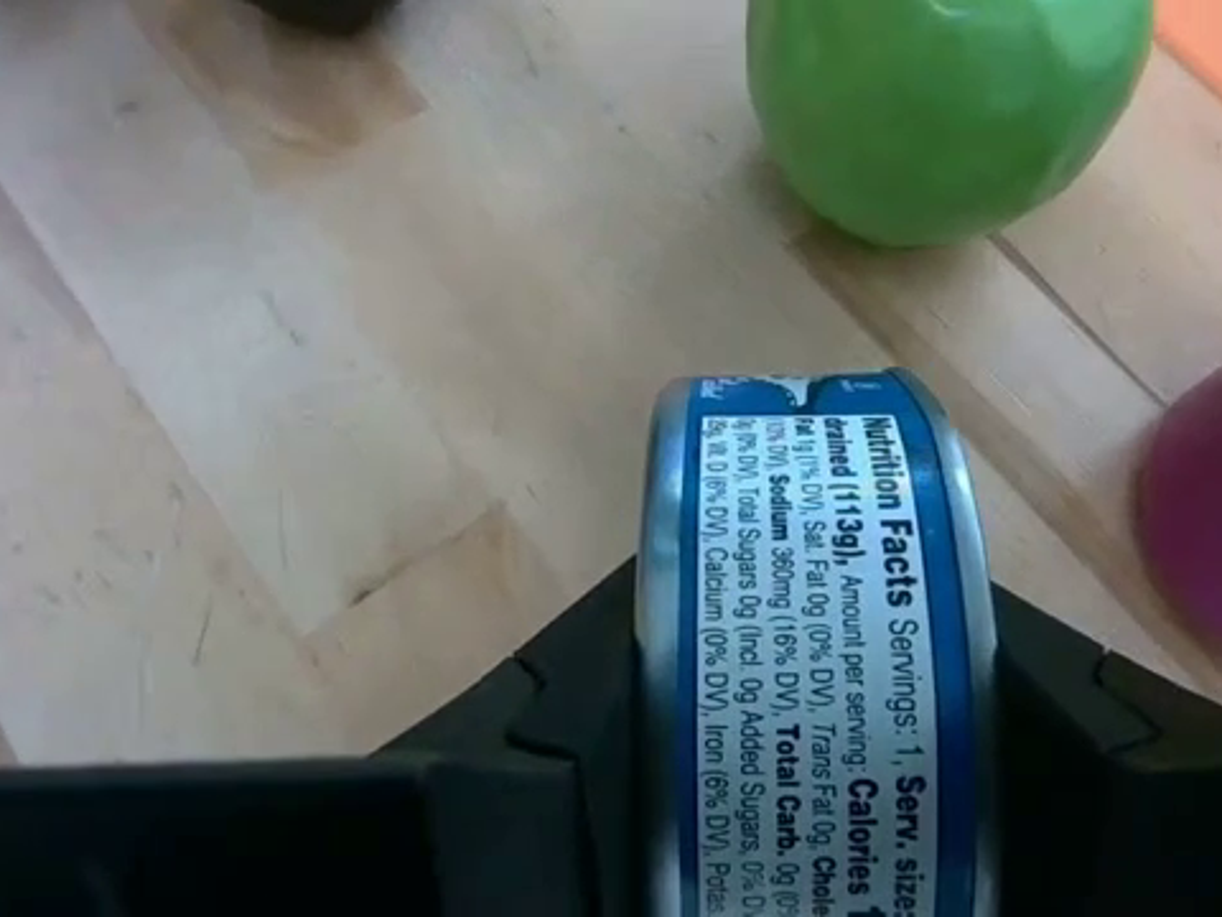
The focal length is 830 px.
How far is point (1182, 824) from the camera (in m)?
0.051
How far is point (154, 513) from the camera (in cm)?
15.8
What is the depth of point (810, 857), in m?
0.073
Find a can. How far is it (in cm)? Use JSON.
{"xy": [813, 594], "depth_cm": 7.7}
